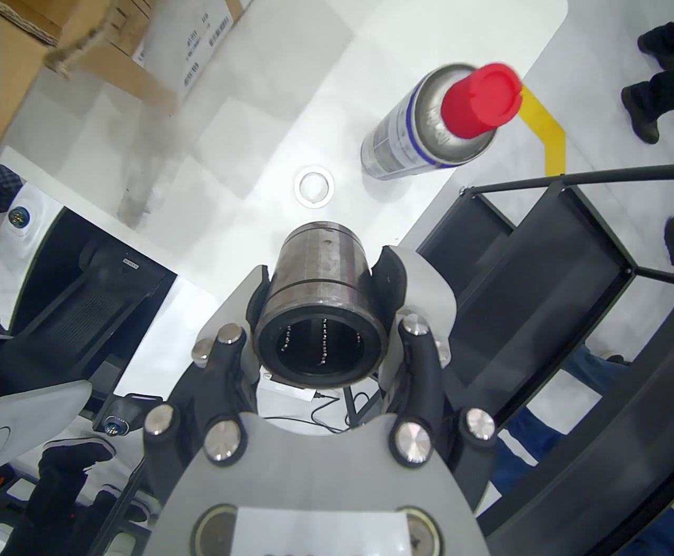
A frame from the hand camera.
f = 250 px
Prompt: How far is the dark metal cylinder seen at column 318, row 309 from me, looking through this camera? No need to be exact.
Response: 9 centimetres

Prompt: How far does point column 182, row 175 lie from the point of view of this shot? No need to be exact.
Response: 30 centimetres

Prompt: How much farther away does point column 220, row 244 sit than point column 430, row 371? No need to be exact.
Response: 25 centimetres

Prompt: Distance of the spray can seen at column 427, row 137 from the lens? No need to be exact.
Response: 15 centimetres

Prompt: Need the farther of point column 308, row 196 and point column 544, row 100 from the camera.
Response: point column 544, row 100

Prompt: Taking depth into account, what's the distance between the spray can seen at column 427, row 137 and the dark metal cylinder seen at column 318, row 309? No need to be exact.
Response: 13 centimetres

